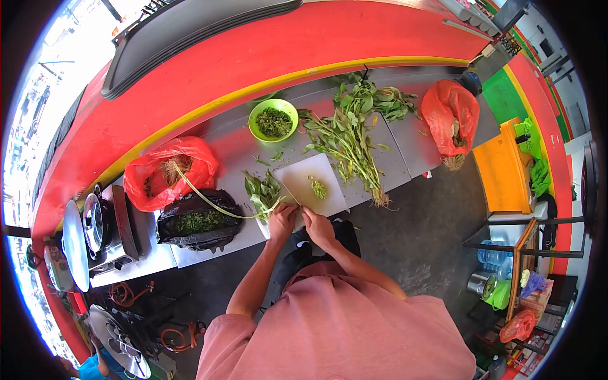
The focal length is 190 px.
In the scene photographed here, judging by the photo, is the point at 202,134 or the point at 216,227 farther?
the point at 202,134

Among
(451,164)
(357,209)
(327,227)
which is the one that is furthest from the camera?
(357,209)

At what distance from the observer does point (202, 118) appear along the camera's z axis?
68.0cm

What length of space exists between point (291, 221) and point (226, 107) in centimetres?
54.4

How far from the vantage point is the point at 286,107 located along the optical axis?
669 mm

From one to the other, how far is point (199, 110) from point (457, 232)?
7.756ft

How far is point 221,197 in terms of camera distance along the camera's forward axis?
1.986 ft

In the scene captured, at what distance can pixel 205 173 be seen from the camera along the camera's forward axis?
626mm

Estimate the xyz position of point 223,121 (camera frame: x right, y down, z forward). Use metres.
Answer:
(-0.327, -0.290, 0.729)

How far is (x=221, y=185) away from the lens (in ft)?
2.25

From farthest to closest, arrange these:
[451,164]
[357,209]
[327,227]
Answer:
[357,209] → [451,164] → [327,227]

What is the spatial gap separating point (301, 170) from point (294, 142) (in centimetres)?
11.1

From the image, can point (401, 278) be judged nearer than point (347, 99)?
No

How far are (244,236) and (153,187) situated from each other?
0.45 metres

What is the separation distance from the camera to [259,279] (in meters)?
0.44

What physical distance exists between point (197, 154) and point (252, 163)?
0.20 meters

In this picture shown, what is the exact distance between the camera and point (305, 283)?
0.41 m

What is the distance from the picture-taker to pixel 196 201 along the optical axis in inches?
22.52

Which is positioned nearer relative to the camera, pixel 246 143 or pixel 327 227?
pixel 327 227

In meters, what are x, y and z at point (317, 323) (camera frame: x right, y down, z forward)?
(0.025, 0.208, 0.252)

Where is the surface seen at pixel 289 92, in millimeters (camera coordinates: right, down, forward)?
(-49, -388, 702)

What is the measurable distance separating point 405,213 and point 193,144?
1618mm

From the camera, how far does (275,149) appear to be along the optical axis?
687 mm
